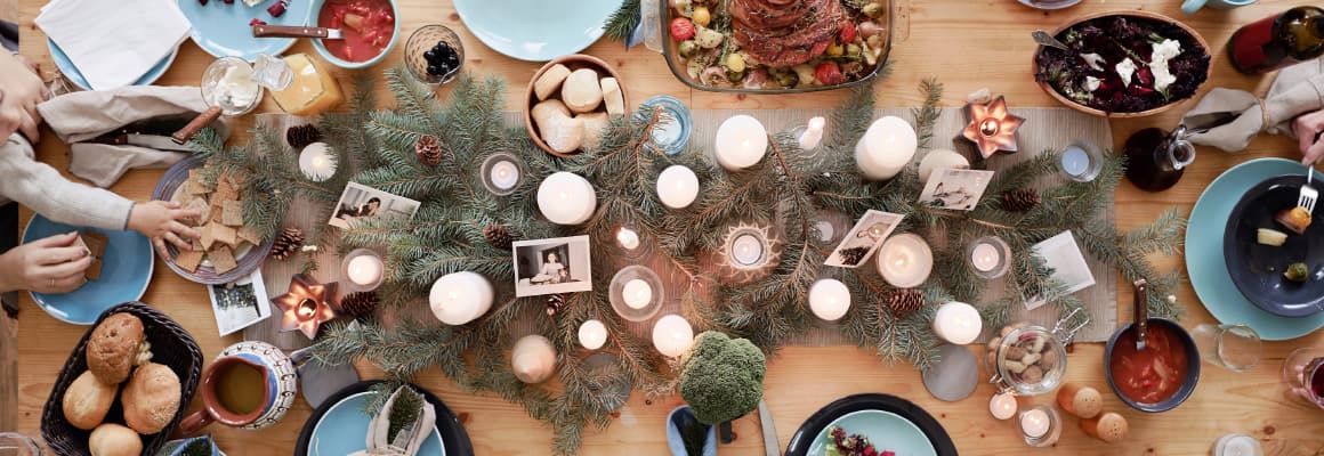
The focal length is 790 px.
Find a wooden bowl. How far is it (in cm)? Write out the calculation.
Pixel: (1124, 15)
Edge pixels: (1031, 73), (1209, 48)
Span in the image = √((1209 - 1031)² + (73 - 48)²) = 180 px
Actual span ≈ 25.0 cm
Depth = focal length × actual span / span in the image = 790 × 25.0 / 180 = 109.7 cm
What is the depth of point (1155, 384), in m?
1.123
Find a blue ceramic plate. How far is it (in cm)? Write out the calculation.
Pixel: (82, 81)
Edge pixels: (56, 65), (168, 67)
Span in the image = √((168 - 56)² + (67 - 65)²) = 112 px
Actual span ≈ 16.3 cm
Depth = focal length × actual span / span in the image = 790 × 16.3 / 112 = 115.0 cm
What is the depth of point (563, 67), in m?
1.109
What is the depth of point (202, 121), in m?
1.089
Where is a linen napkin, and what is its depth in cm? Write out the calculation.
Pixel: (112, 117)
Edge pixels: (56, 135), (206, 108)
Span in the image = √((206 - 56)² + (135 - 108)²) = 152 px
Actual span ≈ 21.5 cm
Depth = focal length × actual span / span in the image = 790 × 21.5 / 152 = 111.7 cm
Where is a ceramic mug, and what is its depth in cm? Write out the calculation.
Pixel: (245, 389)
Edge pixels: (180, 425), (292, 363)
Span in the image = √((292 - 180)² + (425 - 363)²) = 128 px
Actual span ≈ 17.9 cm
Depth = focal length × actual span / span in the image = 790 × 17.9 / 128 = 110.5 cm
